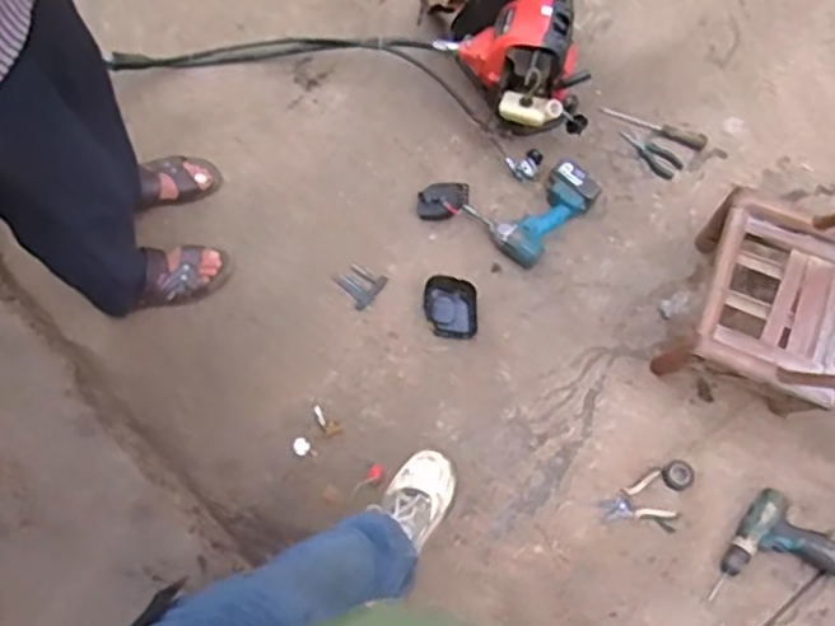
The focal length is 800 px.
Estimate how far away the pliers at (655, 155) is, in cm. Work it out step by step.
Edge pixels: (620, 131), (674, 176)
Actual size across the line of sight ≈ 15.6 cm
Size in pixels = √((674 − 620)² + (176 − 131)²) = 70 px
Depth = focal length × actual size / size in pixels = 800 × 15.6 / 70 = 178.3 cm
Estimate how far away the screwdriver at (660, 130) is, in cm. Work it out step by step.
Edge pixels: (599, 108), (706, 145)
Actual size across the line of sight ≈ 25.5 cm
Size in pixels = √((706 − 599)² + (145 − 108)²) = 113 px
Depth = focal length × actual size / size in pixels = 800 × 25.5 / 113 = 180.5 cm
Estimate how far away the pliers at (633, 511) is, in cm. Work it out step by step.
Edge pixels: (604, 514), (679, 514)
Actual size across the line of sight ≈ 14.3 cm
Size in pixels = 679 − 604 = 75 px
Depth = focal length × actual size / size in pixels = 800 × 14.3 / 75 = 152.5 cm
